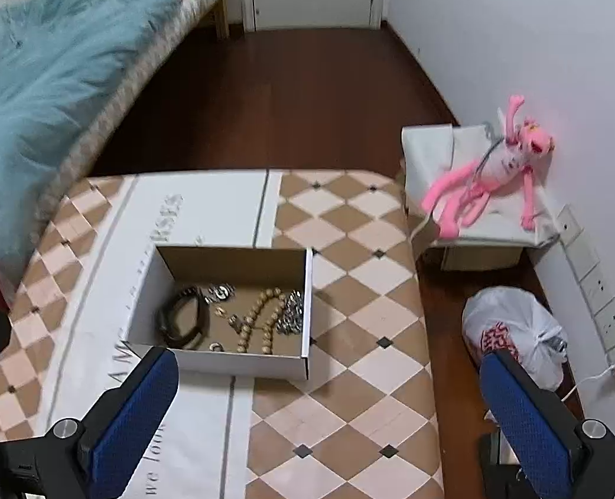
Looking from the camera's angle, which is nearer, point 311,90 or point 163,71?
point 311,90

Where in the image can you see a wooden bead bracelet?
[252, 319]

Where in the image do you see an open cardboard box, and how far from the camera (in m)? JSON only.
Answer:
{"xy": [237, 365], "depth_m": 0.331}

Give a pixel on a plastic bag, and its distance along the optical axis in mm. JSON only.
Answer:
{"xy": [511, 332], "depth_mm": 652}

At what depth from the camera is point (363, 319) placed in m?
0.40

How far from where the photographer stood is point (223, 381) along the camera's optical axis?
360 mm

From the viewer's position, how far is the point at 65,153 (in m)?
0.60

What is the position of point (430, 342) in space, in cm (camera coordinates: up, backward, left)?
(-22.9, -83.2, -29.8)

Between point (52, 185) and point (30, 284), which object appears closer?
point (30, 284)

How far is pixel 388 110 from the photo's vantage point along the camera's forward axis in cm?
149.3

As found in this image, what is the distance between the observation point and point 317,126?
4.602ft

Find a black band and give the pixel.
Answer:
(182,318)

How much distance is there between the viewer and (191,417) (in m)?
0.34

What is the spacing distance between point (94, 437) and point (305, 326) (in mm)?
264

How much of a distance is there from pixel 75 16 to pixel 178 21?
58.2cm

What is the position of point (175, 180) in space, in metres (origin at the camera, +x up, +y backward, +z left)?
(0.109, -0.552, 0.213)

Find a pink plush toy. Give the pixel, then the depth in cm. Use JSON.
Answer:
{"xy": [497, 167], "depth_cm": 81.3}

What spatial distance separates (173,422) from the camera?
1.085 ft

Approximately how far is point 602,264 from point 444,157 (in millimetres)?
533

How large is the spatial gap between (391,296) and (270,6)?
2.33 m

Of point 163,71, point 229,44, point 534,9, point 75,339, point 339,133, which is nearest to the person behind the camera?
point 75,339

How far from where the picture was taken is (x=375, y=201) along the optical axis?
20.21 inches
